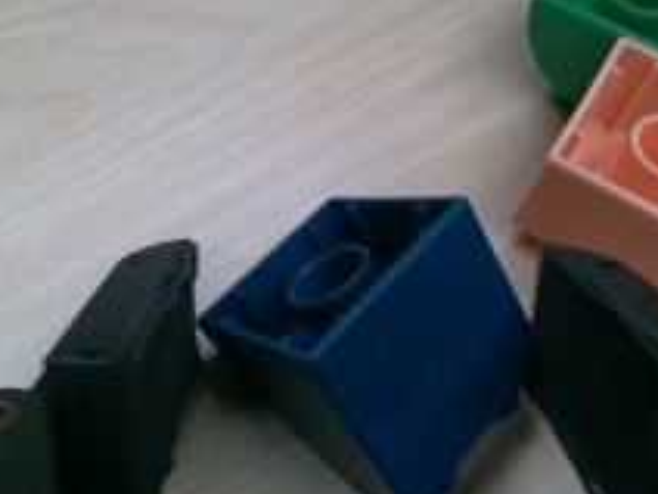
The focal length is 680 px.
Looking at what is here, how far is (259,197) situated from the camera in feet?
0.408

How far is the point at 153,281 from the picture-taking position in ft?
0.269

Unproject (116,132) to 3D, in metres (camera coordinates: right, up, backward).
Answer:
(-0.041, 0.022, -0.129)

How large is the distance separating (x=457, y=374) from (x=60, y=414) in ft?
0.145

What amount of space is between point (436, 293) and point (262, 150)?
63 millimetres

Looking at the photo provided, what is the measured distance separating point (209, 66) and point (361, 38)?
33 millimetres

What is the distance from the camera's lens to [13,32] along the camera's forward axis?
140 mm

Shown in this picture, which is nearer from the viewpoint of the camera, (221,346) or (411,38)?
(221,346)

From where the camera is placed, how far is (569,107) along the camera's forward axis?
0.141m

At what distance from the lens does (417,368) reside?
76 millimetres

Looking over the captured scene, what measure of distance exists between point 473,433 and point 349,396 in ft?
0.070

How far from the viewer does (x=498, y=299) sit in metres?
0.083

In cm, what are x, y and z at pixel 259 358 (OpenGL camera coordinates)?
(-0.8, -1.3, -8.0)

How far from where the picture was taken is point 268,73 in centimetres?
13.9

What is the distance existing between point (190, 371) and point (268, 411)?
0.066 feet

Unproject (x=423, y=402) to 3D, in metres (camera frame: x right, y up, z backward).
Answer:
(0.011, -0.018, -0.077)

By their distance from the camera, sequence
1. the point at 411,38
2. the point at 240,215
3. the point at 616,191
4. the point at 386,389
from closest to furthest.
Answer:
the point at 386,389
the point at 616,191
the point at 240,215
the point at 411,38

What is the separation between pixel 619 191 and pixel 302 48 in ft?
0.240

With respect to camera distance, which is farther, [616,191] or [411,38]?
[411,38]

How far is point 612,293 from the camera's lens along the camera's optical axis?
78 mm

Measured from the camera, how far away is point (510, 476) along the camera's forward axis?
0.103 meters

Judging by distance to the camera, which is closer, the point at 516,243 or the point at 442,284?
the point at 442,284

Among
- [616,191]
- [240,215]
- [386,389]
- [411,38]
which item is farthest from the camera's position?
[411,38]
